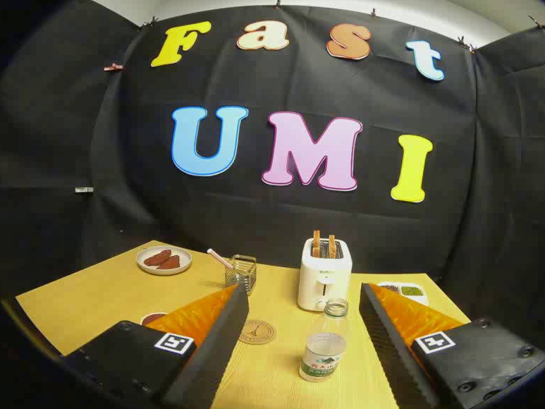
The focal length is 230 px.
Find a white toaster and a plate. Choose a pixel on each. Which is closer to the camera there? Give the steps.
White toaster: pixel (324, 278), depth ≈ 48.9 cm
Plate: pixel (151, 250), depth ≈ 68.3 cm
Comparison: 48.9 < 68.3
Closer to the camera: white toaster
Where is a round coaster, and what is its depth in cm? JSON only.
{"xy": [259, 331], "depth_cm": 39.8}
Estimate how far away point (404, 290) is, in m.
0.619
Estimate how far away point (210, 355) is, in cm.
6.3
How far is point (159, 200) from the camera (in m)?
0.833
